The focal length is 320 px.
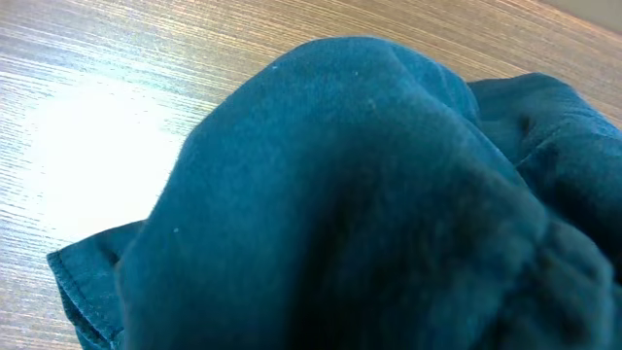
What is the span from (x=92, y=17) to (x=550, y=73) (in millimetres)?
470

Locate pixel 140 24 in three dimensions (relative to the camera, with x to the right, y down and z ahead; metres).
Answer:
(-0.153, -0.136, 0.280)

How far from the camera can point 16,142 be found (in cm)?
24.5

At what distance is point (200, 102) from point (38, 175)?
13.6cm

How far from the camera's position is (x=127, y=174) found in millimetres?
255

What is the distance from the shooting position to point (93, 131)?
0.26m

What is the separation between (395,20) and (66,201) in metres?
0.34

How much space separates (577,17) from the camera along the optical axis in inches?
14.72

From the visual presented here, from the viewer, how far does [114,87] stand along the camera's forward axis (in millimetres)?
266

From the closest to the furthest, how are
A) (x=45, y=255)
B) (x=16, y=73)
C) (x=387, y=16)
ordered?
(x=45, y=255) → (x=16, y=73) → (x=387, y=16)

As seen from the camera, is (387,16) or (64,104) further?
(387,16)

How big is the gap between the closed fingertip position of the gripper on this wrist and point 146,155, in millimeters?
220

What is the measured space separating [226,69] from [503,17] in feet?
1.03

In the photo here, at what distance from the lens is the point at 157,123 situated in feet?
0.88

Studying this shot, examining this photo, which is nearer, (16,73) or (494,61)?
(16,73)

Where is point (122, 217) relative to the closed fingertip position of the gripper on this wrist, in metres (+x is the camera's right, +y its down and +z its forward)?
(-0.148, -0.001, 0.153)

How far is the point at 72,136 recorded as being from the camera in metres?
0.25

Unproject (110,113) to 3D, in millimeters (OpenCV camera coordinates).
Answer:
(-168, -52, 261)

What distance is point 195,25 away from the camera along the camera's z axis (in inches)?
11.37

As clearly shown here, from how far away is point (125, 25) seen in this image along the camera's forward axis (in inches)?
10.92

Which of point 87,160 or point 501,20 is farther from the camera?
point 501,20

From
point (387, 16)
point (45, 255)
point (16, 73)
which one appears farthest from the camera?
point (387, 16)

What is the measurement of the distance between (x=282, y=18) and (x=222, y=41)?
63 mm

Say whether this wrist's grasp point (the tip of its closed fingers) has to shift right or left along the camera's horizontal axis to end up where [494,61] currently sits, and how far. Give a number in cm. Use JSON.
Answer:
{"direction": "right", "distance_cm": 20.1}

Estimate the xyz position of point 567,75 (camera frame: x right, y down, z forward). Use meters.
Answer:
(0.293, -0.115, 0.356)

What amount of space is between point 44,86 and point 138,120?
79 mm

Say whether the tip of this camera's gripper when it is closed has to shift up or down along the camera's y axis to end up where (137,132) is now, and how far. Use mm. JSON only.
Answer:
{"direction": "up", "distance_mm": 70}
